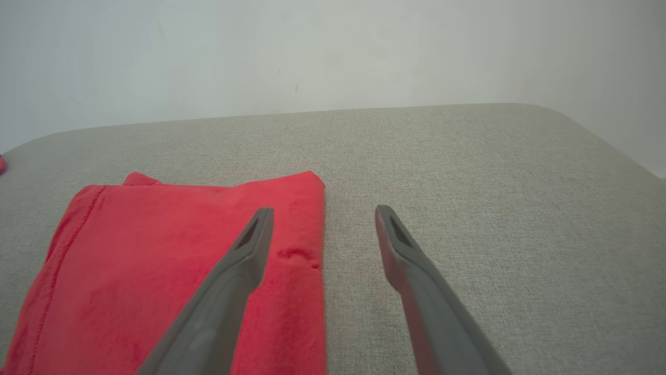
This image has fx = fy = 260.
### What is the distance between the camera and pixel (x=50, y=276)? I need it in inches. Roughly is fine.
About 7 in.

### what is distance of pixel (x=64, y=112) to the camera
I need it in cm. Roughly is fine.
About 64 cm.

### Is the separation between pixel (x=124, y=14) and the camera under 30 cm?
Nope.

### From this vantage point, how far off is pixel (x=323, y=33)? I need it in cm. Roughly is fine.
About 51 cm.

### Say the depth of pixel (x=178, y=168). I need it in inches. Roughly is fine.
About 12 in.

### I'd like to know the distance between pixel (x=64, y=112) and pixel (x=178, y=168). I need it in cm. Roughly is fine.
About 66 cm.

